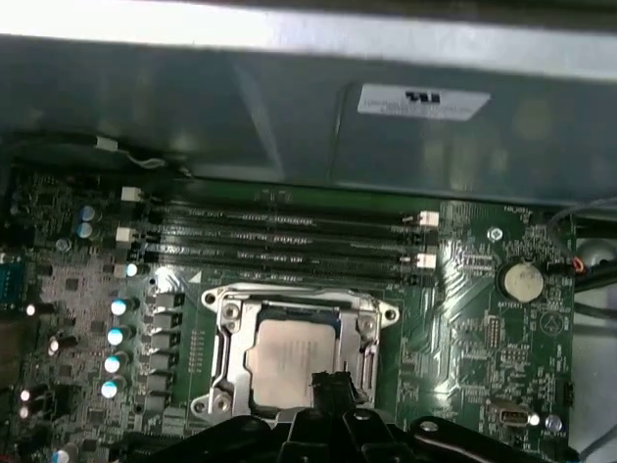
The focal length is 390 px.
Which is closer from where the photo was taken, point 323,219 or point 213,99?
point 213,99

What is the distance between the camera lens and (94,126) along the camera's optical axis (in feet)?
0.48

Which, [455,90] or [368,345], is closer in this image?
[455,90]

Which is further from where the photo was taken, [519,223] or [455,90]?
[519,223]

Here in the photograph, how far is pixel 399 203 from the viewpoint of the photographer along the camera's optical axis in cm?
20.4

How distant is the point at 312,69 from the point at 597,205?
183mm

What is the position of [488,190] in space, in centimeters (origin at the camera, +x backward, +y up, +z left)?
(-18.7, 2.0, -8.7)

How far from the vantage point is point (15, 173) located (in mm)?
207

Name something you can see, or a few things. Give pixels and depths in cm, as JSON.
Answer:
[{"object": "coin battery", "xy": [520, 281], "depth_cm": 19.7}, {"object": "cpu", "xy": [294, 361], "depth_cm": 19.2}]

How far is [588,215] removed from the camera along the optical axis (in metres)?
0.22

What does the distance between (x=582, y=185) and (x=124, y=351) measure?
0.755 feet

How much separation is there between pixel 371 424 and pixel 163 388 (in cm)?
12.8

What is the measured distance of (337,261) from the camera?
0.663 ft

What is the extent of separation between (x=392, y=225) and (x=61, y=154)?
16.1 centimetres

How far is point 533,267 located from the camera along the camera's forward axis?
7.80 inches

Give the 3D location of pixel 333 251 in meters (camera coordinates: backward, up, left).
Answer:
(-0.202, -0.010, -0.013)

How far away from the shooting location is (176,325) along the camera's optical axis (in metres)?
0.20

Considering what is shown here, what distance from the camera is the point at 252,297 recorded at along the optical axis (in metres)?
0.20
